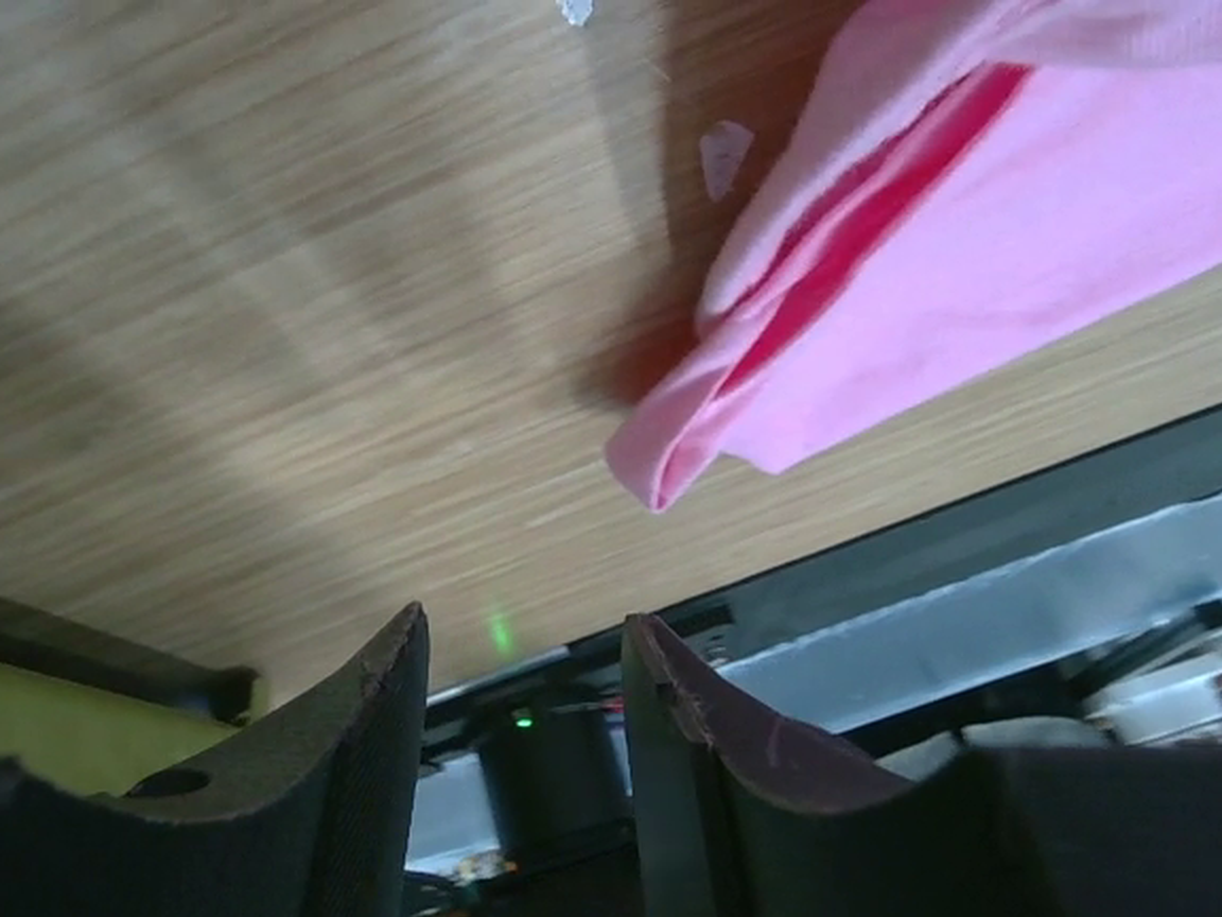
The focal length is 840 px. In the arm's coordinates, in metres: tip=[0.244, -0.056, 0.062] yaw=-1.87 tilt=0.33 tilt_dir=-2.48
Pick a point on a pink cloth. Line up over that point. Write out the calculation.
Pink cloth: pixel (998, 175)
Going straight down, the gripper lands at: (462, 387)
Offset right in the picture ≈ 0.102 m
Offset up in the picture ≈ 0.039 m
Picture right, in the arm's axes = (cos(yaw), sin(yaw)) = (cos(-1.87), sin(-1.87)) = (-0.295, -0.956)
Picture up, in the arm's axes = (-sin(yaw), cos(yaw)) = (0.956, -0.295)
Move = offset right × picture right + offset up × picture up = 0.102 × (-0.295, -0.956) + 0.039 × (0.956, -0.295) = (0.007, -0.109) m
Target = tip + move = (0.244, -0.056) + (0.007, -0.109) = (0.251, -0.165) m
Distance to move = √(0.007² + (-0.109)²) = 0.109 m
Lined up before moving (within 0.02 m)? 0.109 ≥ 0.02, so no
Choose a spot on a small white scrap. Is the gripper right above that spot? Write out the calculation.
Small white scrap: pixel (724, 147)
Going straight down, the gripper lands at: (462, 387)
Offset right in the picture ≈ 0.047 m
Offset up in the picture ≈ 0.051 m
Picture right, in the arm's axes = (cos(yaw), sin(yaw)) = (cos(-1.87), sin(-1.87)) = (-0.295, -0.956)
Picture up, in the arm's axes = (-sin(yaw), cos(yaw)) = (0.956, -0.295)
Move = offset right × picture right + offset up × picture up = 0.047 × (-0.295, -0.956) + 0.051 × (0.956, -0.295) = (0.035, -0.060) m
Target = tip + move = (0.244, -0.056) + (0.035, -0.060) = (0.279, -0.116) m
Distance to move = √(0.035² + (-0.060)²) = 0.069 m
Lined up (within 0.02 m)? 0.069 ≥ 0.02, so no
